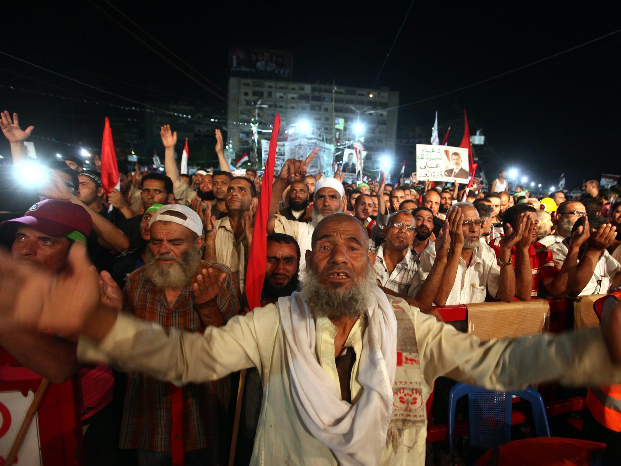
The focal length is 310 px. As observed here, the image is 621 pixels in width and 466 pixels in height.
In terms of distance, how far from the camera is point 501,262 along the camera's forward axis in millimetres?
2971

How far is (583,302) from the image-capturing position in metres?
2.97

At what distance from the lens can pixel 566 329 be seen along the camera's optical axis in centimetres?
294

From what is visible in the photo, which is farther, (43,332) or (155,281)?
(155,281)

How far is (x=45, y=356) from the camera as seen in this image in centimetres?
152

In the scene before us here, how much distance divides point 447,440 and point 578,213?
336 centimetres

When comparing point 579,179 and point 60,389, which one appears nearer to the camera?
point 60,389

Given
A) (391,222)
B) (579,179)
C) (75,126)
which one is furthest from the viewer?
(579,179)

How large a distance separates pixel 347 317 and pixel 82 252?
1.33 metres

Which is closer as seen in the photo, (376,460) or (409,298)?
(376,460)

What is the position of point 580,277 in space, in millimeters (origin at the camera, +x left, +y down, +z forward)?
(-2561, 421, 2969)

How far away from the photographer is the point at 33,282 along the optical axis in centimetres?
116

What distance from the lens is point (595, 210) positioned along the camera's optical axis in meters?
4.52

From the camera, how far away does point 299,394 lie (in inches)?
59.1

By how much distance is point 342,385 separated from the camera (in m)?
1.66

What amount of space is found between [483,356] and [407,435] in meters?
0.56

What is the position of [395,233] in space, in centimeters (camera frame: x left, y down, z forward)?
(-95, 1, 347)

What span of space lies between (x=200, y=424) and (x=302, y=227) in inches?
103

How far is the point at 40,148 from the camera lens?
15.3 m

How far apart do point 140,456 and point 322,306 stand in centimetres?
167

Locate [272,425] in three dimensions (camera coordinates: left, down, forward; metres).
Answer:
(0.20, 1.00, 1.62)

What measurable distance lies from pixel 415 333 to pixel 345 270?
532 mm

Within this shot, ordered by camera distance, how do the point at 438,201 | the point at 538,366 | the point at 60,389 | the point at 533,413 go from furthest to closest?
the point at 438,201 > the point at 533,413 > the point at 60,389 > the point at 538,366
